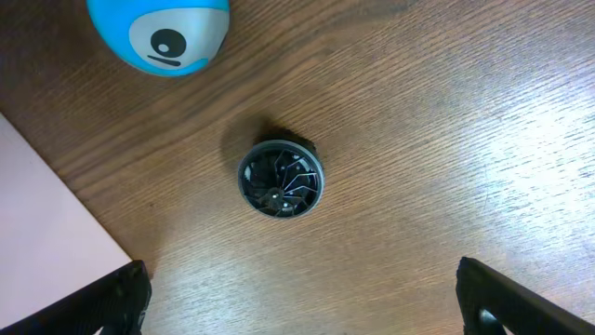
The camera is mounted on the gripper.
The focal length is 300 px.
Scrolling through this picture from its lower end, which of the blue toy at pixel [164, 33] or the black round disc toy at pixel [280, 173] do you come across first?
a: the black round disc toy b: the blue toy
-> a
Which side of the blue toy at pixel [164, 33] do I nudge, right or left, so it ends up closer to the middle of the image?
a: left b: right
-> a
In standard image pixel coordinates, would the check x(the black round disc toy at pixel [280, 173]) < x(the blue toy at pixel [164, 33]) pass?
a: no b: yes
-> a
